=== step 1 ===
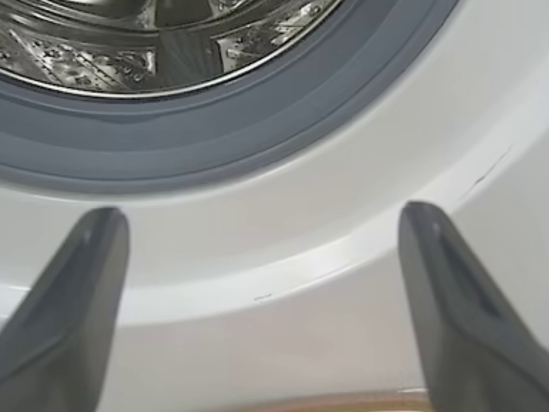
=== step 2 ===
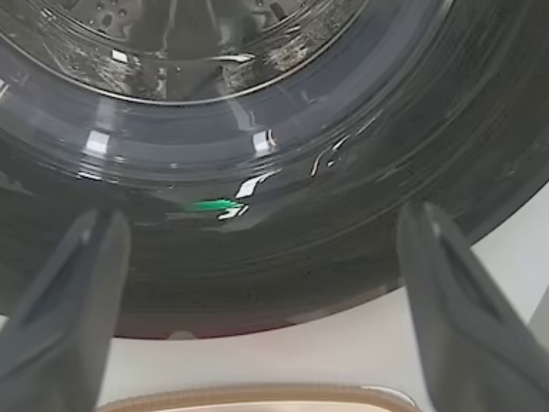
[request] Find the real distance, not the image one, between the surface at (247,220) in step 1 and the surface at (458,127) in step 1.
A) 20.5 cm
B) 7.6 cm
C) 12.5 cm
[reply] C)
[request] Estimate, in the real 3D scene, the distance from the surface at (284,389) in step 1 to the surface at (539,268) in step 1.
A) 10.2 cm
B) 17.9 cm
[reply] B)
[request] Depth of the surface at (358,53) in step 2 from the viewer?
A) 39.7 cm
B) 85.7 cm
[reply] A)
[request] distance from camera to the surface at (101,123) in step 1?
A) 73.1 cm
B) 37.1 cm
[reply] B)
